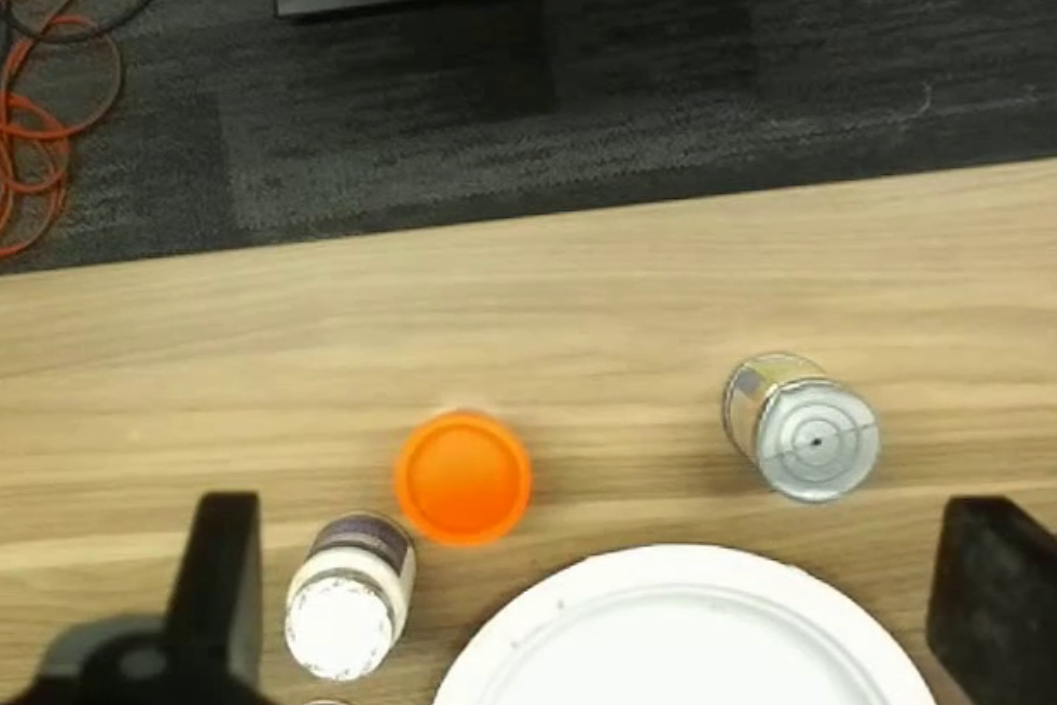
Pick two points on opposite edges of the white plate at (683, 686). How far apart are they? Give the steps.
Real span ≈ 19.7 cm
Opposite edges: (438, 691), (926, 685)
Apparent span = √((926 - 438)² + (691 - 685)²) = 488 px
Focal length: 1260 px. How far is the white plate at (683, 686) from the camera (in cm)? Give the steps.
Depth = focal length · real span / apparent span = 1260 · 19.7 / 488 = 50.9 cm
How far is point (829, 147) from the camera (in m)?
1.496
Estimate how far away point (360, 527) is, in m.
0.519
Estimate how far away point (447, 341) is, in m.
0.529
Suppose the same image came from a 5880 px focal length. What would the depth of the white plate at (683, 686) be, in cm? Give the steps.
Depth = focal length · real span / apparent span = 5880 · 19.7 / 488 = 237.4 cm
